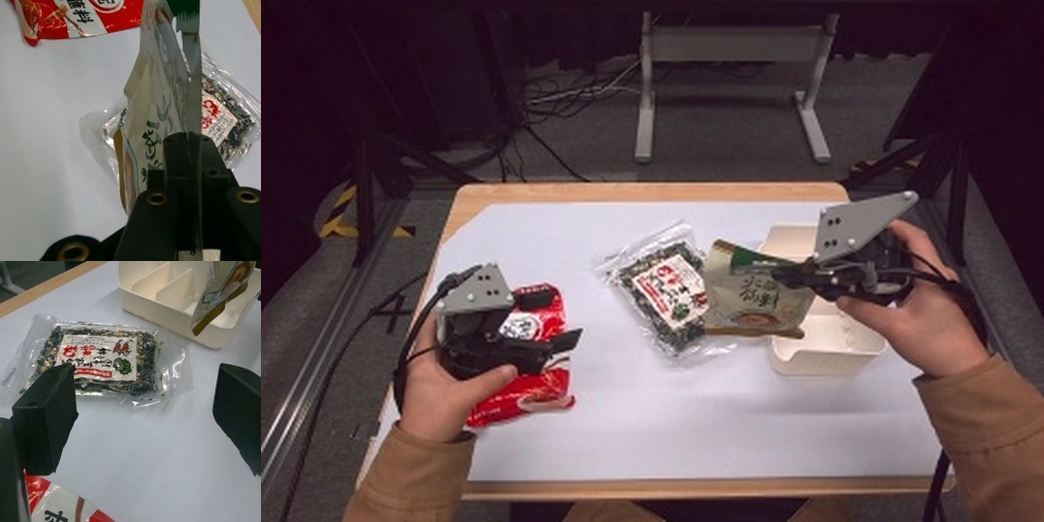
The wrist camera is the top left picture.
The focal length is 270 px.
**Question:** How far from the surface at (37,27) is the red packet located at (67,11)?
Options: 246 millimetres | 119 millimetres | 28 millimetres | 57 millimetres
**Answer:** 57 millimetres

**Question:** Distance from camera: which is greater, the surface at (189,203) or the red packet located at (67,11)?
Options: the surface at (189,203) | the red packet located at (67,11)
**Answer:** the red packet located at (67,11)

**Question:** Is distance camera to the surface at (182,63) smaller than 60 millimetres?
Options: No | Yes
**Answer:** No

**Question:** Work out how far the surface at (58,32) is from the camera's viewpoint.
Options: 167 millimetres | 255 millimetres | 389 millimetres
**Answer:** 389 millimetres

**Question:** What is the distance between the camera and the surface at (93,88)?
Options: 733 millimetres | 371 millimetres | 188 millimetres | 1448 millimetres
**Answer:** 371 millimetres

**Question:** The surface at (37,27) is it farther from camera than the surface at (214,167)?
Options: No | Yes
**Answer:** Yes

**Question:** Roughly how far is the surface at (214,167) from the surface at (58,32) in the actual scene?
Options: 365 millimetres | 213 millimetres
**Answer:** 365 millimetres

